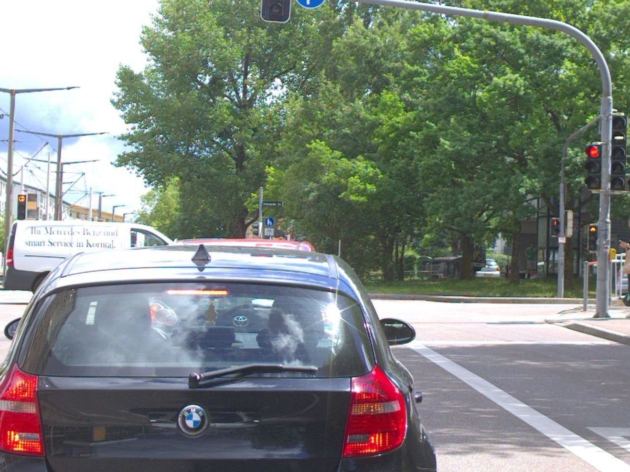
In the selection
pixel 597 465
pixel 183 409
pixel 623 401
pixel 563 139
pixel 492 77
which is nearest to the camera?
pixel 183 409

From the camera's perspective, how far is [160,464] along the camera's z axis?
207 inches

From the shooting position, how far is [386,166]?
64632mm

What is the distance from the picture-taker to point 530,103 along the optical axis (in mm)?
66336

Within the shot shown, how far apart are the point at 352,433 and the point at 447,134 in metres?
57.3

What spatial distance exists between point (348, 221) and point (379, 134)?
5331 millimetres

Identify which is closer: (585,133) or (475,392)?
(475,392)

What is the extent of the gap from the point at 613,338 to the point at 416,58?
45.9 meters

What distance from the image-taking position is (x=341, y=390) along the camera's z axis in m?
5.43

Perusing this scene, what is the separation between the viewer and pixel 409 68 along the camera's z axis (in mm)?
69022

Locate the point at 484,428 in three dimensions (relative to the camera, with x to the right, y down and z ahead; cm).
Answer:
(133, 151, 1291)

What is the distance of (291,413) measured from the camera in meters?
5.33

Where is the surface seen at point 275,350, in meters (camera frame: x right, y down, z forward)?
(-0.14, 0.40, 5.82)

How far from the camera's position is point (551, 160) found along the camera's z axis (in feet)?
213

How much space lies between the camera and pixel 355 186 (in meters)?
69.5

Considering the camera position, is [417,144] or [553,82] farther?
[417,144]

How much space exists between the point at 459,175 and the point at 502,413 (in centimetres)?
4788

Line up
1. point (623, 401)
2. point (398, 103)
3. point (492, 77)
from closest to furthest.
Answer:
1. point (623, 401)
2. point (492, 77)
3. point (398, 103)

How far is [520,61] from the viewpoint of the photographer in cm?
5863

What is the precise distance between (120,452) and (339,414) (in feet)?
2.38

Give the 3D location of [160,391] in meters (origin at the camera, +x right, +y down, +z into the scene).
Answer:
(-0.50, 0.50, 5.28)

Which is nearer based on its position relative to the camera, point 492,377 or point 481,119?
point 492,377

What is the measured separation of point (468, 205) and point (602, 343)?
3496cm
